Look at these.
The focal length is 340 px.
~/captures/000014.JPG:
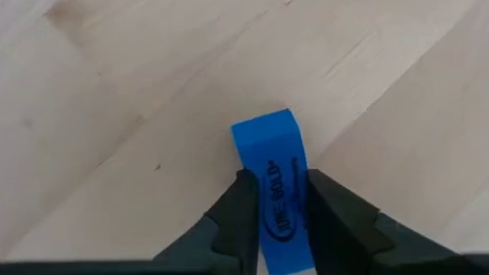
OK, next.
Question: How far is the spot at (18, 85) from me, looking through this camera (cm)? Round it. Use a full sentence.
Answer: The spot at (18, 85) is at a depth of 10 centimetres.

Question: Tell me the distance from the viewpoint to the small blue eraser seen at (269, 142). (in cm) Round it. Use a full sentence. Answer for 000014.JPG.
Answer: The camera is separated from the small blue eraser seen at (269, 142) by 9 centimetres.

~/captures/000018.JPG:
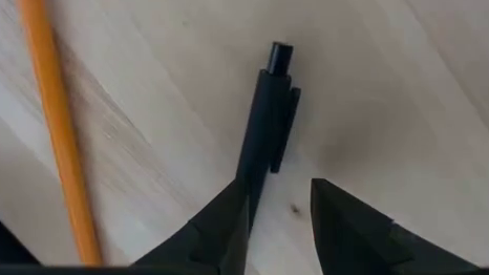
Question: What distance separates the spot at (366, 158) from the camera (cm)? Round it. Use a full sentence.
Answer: The camera sees the spot at (366, 158) at a depth of 11 centimetres.

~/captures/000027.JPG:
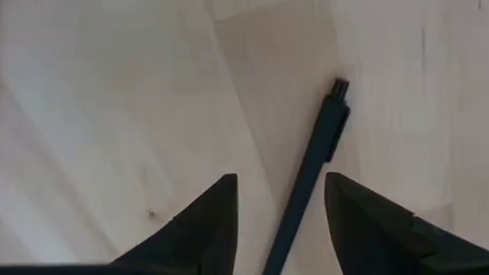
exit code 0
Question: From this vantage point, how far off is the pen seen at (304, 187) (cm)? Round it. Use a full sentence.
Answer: The camera's distance to the pen seen at (304, 187) comes out to 18 centimetres.

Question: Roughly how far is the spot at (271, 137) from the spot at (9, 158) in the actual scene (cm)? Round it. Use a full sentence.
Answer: The actual distance between the spot at (271, 137) and the spot at (9, 158) is close to 13 centimetres.

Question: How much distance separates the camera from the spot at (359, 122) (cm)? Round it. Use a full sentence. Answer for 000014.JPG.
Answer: As far as I can tell, the spot at (359, 122) is 10 centimetres from the camera.

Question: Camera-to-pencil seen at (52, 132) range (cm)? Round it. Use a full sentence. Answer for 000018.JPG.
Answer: From the lens, the pencil seen at (52, 132) is about 13 centimetres away.

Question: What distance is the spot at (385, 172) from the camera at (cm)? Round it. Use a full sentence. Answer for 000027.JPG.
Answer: Relative to the camera, the spot at (385, 172) sits at a depth of 18 centimetres.

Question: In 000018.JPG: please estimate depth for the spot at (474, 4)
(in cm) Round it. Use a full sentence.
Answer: The spot at (474, 4) has a depth from the camera of 9 centimetres.

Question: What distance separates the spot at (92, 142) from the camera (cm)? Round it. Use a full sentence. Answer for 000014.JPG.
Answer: The camera sees the spot at (92, 142) at a depth of 10 centimetres.

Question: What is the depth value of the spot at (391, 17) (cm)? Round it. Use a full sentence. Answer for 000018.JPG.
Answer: As far as I can tell, the spot at (391, 17) is 10 centimetres from the camera.

